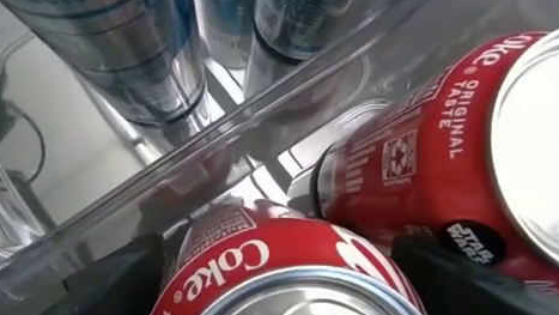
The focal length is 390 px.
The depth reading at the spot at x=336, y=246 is 7 cm.
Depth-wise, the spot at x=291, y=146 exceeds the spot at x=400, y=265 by 10 cm.
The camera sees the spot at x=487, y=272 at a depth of 8 cm.
